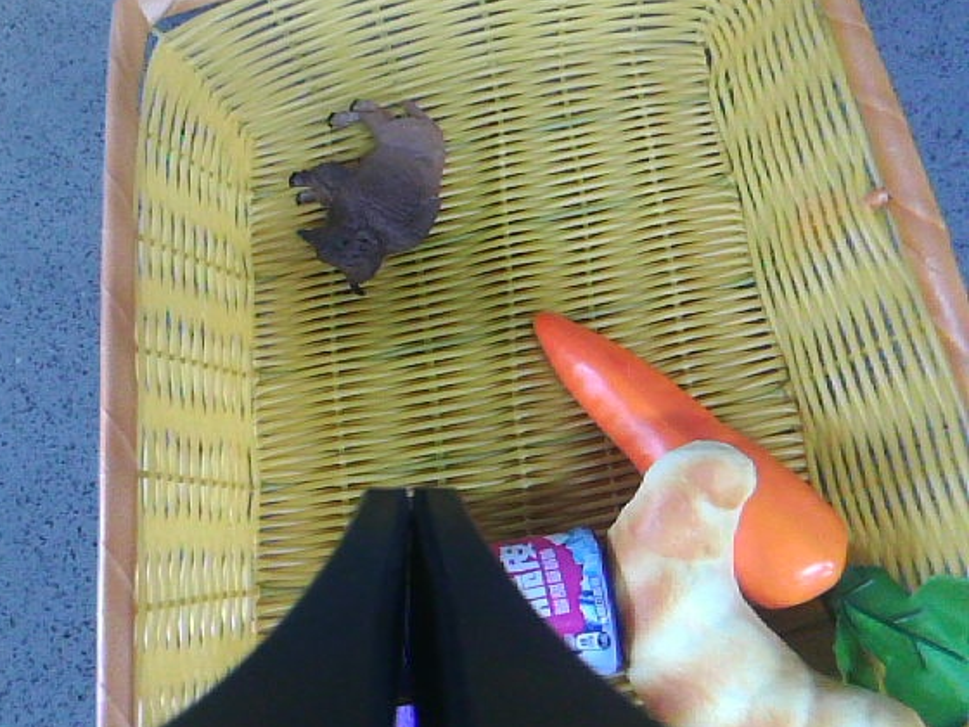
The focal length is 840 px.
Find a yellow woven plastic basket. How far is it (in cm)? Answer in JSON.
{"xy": [192, 383], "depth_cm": 32.4}
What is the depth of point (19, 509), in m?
0.367
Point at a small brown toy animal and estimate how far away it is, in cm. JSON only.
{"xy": [378, 191], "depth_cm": 35.5}
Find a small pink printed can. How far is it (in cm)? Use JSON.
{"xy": [563, 591], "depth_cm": 28.3}
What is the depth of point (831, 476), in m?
0.305
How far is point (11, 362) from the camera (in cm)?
38.5
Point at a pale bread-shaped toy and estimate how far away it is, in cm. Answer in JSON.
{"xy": [727, 613], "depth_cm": 27.0}
